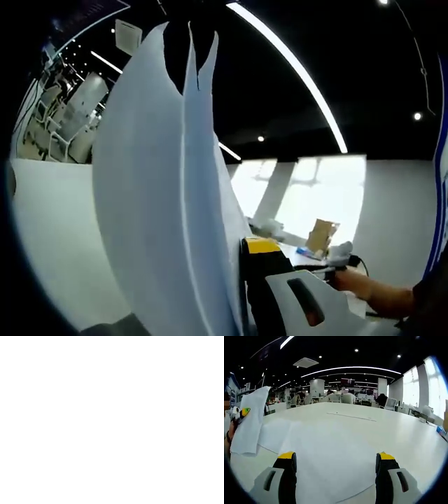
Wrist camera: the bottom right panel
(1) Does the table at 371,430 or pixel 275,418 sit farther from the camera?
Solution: Pixel 275,418
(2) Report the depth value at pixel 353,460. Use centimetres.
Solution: 12.1 centimetres
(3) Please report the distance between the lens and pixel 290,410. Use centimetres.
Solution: 54.6 centimetres
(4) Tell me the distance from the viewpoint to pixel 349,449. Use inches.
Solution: 6.0 inches
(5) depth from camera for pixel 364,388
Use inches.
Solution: 192.9 inches
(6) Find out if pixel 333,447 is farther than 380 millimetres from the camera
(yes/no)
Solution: No
